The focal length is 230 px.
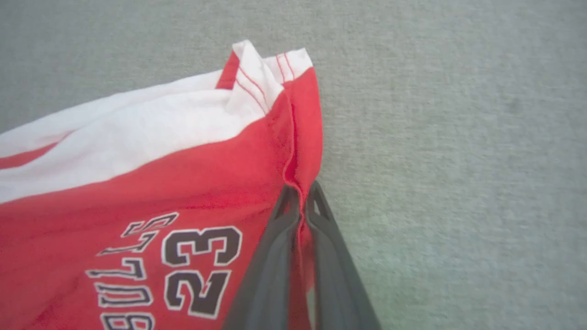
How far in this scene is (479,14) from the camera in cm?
13.2

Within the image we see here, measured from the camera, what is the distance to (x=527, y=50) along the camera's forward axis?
0.12 meters

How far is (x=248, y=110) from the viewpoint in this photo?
12.3cm

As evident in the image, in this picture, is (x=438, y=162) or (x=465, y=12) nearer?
(x=438, y=162)

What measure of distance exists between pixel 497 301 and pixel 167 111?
18.2 cm

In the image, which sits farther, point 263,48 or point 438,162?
point 263,48

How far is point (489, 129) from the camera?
0.365 ft

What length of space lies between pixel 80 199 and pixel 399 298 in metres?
0.16

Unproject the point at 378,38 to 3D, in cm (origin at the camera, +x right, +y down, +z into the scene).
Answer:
(5.0, -7.4, 13.1)

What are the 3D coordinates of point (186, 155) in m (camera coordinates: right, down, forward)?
(-0.057, -0.005, 0.120)

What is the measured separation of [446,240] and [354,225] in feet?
0.14

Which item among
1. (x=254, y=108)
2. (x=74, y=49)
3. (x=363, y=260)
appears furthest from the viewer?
(x=74, y=49)

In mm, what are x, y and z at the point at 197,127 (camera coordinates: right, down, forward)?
(-52, -20, 123)

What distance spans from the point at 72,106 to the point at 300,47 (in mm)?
144

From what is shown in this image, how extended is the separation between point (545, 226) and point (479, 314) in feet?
0.17

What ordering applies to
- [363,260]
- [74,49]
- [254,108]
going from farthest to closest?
[74,49] → [254,108] → [363,260]

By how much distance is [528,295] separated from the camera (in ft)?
0.30

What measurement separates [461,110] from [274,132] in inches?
3.83

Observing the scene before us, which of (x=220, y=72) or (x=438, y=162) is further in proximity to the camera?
(x=220, y=72)

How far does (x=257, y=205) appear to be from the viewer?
0.383 feet

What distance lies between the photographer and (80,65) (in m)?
0.14

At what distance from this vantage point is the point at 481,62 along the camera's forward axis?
0.400 ft

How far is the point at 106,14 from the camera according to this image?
0.16 m
